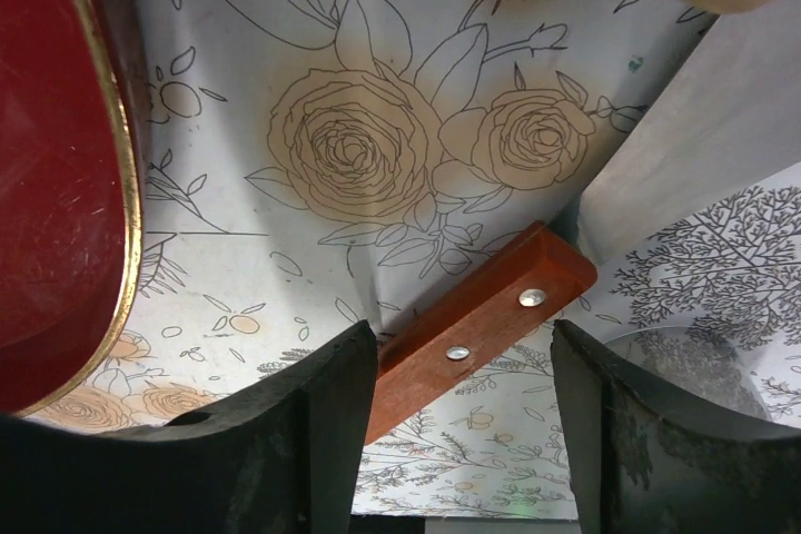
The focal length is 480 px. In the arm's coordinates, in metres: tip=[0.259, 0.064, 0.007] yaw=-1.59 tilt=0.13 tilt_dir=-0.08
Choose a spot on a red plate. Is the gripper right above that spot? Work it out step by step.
Red plate: pixel (63, 177)
Going straight down, the gripper lands at: (463, 331)
Gap right in the picture ≈ -0.090 m
Gap up in the picture ≈ 0.058 m
Picture right, in the arm's axes = (cos(yaw), sin(yaw)) = (cos(-1.59), sin(-1.59)) = (-0.019, -1.000)
Picture up, in the arm's axes = (-sin(yaw), cos(yaw)) = (1.000, -0.019)
Move = gap right × picture right + gap up × picture up = -0.090 × (-0.019, -1.000) + 0.058 × (1.000, -0.019) = (0.060, 0.089) m
New position = tip + move = (0.259, 0.064) + (0.060, 0.089) = (0.319, 0.153) m
Distance to move = √(0.060² + 0.089²) = 0.107 m
Lined up (within 0.02 m)? 0.107 ≥ 0.02, so no
